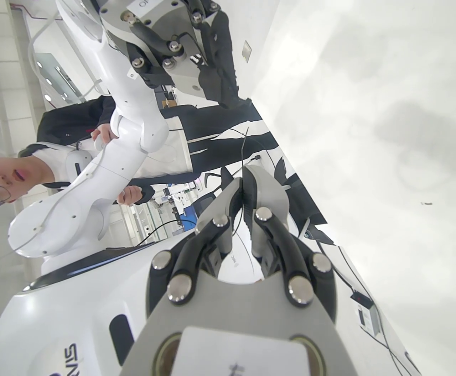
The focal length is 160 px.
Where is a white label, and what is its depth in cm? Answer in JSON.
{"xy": [206, 351], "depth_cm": 4.3}
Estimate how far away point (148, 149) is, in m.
0.419
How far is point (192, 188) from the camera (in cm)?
420.5
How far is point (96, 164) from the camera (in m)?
0.379
